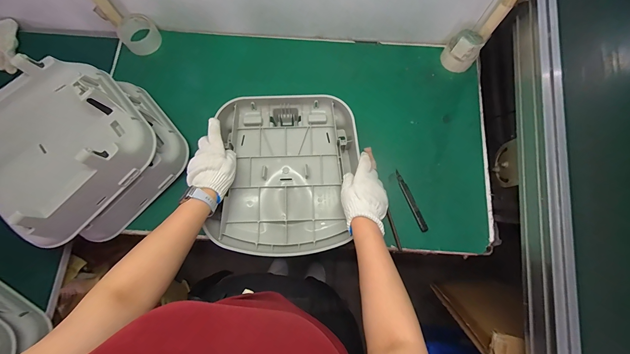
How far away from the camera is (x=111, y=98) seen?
564 millimetres

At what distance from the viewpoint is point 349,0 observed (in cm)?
68.1

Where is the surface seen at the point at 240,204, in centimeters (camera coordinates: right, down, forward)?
(-15.6, 5.8, 61.1)

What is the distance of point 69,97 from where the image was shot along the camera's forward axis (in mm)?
569

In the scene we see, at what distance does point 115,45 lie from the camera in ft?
2.56

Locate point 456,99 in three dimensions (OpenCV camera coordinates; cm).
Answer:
(36.0, -19.8, 74.0)

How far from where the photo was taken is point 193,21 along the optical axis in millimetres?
784

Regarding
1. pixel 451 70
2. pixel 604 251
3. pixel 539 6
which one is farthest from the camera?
pixel 604 251

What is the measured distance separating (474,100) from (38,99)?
95.7 centimetres

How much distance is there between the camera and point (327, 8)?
2.314ft

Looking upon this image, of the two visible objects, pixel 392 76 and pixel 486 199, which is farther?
pixel 392 76

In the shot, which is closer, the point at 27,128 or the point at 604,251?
the point at 27,128

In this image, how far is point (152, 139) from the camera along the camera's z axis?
0.57 m

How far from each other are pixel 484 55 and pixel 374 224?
3.949ft

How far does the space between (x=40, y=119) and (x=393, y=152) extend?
0.74 m

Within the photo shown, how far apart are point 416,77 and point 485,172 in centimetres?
29.6

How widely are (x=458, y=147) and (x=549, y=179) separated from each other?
190 mm

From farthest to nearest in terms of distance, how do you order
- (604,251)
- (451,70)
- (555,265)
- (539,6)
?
(604,251), (451,70), (539,6), (555,265)

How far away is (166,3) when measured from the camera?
730 millimetres

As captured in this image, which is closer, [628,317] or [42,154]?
[42,154]

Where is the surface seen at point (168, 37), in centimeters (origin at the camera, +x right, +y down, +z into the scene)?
(-40.7, -38.7, 81.0)

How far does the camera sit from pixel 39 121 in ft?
1.85

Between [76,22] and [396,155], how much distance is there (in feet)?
4.00
